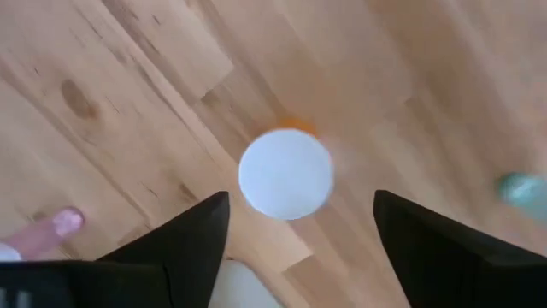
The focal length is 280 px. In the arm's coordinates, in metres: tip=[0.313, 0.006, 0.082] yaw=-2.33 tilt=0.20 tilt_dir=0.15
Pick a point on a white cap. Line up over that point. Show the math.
White cap: pixel (285, 163)
Where the gripper would land: (307, 187)
Gap right in the image ≈ -0.010 m
Gap up in the image ≈ 0.011 m
Image right, in the arm's axes = (cos(yaw), sin(yaw)) = (cos(-2.33), sin(-2.33)) = (-0.688, -0.725)
Image up, in the arm's axes = (-sin(yaw), cos(yaw)) = (0.725, -0.688)
Move = gap right × image right + gap up × image up = -0.010 × (-0.688, -0.725) + 0.011 × (0.725, -0.688) = (0.015, 0.000) m
New position = tip + move = (0.313, 0.006) + (0.015, 0.000) = (0.328, 0.006) m
Distance to move = √(0.015² + 0.000²) = 0.015 m
Already lined up (within 0.02 m)? 0.015 < 0.02, so yes
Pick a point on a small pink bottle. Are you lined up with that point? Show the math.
Small pink bottle: pixel (44, 234)
Where the gripper would land: (307, 187)
Gap right in the image ≈ -0.195 m
Gap up in the image ≈ -0.064 m
Image right, in the arm's axes = (cos(yaw), sin(yaw)) = (cos(-2.33), sin(-2.33)) = (-0.688, -0.725)
Image up, in the arm's axes = (-sin(yaw), cos(yaw)) = (0.725, -0.688)
Move = gap right × image right + gap up × image up = -0.195 × (-0.688, -0.725) + (-0.064) × (0.725, -0.688) = (0.088, 0.185) m
New position = tip + move = (0.313, 0.006) + (0.088, 0.185) = (0.401, 0.191) m
Distance to move = √(0.088² + 0.185²) = 0.205 m
Lined up (within 0.02 m)? 0.205 ≥ 0.02, so no
